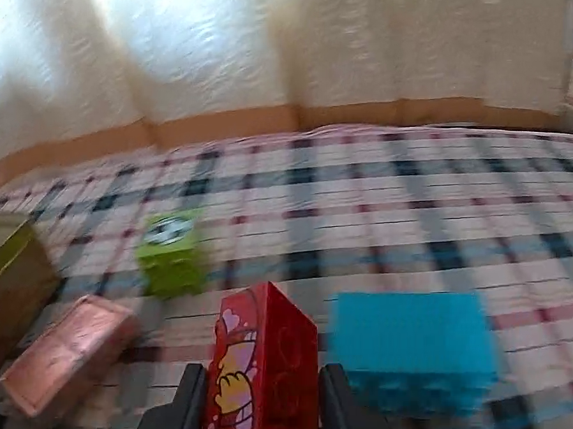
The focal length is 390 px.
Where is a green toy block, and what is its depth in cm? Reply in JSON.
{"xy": [171, 259], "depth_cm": 19.9}
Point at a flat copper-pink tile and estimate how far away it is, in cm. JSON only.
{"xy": [68, 355], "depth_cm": 16.9}
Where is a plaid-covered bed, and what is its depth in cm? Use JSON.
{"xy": [543, 282], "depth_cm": 18.0}
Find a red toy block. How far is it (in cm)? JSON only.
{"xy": [263, 396], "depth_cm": 9.6}
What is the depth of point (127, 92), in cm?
33.9
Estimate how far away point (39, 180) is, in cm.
39.5
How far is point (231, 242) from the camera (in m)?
0.25
